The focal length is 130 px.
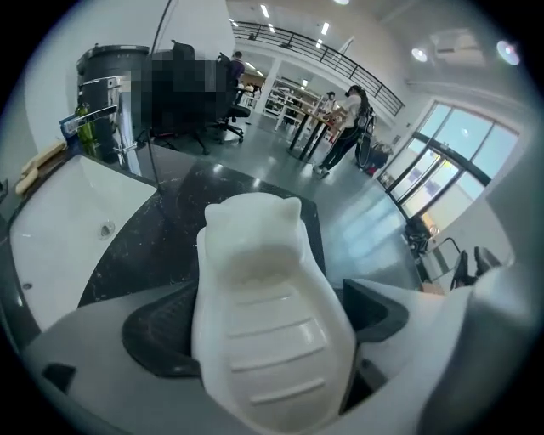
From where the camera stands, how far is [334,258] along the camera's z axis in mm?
1055

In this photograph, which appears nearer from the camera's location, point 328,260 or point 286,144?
point 328,260

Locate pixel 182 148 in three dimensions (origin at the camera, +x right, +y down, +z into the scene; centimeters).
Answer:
(-109.1, -84.0, 122.1)

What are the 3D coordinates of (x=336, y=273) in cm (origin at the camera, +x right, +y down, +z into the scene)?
(51.7, 45.6, 96.4)

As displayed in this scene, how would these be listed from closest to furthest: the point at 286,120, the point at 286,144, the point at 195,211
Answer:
the point at 195,211
the point at 286,144
the point at 286,120

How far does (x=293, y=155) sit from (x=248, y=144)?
84.8cm

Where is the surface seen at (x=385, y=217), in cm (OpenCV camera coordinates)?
(251.0, -3.7, 236.6)

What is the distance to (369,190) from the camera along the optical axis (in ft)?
10.050

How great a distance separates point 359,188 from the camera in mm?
2756

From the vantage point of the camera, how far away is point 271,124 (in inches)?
143.54

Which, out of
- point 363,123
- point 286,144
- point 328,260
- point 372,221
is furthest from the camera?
point 286,144

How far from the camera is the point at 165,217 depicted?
15.5 centimetres

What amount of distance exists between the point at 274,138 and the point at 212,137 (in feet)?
4.833

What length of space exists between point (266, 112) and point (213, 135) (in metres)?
4.681

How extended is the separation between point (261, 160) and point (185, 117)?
1.055 metres

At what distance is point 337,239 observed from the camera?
123.5cm

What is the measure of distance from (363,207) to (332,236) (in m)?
1.379

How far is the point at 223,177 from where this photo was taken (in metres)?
0.252

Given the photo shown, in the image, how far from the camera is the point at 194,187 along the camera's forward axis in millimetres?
208

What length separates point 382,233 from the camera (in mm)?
1785

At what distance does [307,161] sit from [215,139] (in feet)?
5.467

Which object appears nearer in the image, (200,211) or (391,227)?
(200,211)

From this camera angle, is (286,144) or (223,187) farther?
(286,144)
